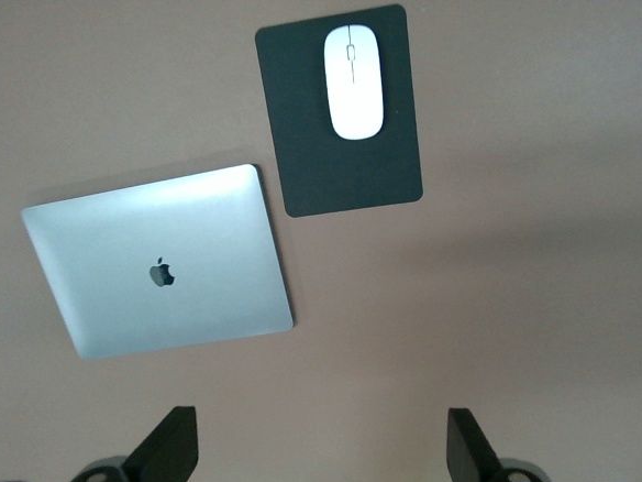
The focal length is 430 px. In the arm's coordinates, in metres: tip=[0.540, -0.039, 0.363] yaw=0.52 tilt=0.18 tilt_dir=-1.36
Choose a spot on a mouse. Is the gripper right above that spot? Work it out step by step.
Mouse: pixel (351, 50)
Where the gripper would land: (356, 242)
Gap right in the image ≈ -0.001 m
Gap up in the image ≈ 0.209 m
Image right, in the arm's axes = (cos(yaw), sin(yaw)) = (cos(0.52), sin(0.52)) = (0.868, 0.497)
Image up, in the arm's axes = (-sin(yaw), cos(yaw)) = (-0.497, 0.868)
Move = gap right · image right + gap up · image up = -0.001 · (0.868, 0.497) + 0.209 · (-0.497, 0.868) = (-0.105, 0.181) m
Target = tip + move = (0.540, -0.039) + (-0.105, 0.181) = (0.435, 0.142) m
Length of the move = √((-0.105)² + 0.181²) = 0.209 m
Lined up (within 0.02 m)? 0.209 ≥ 0.02, so no
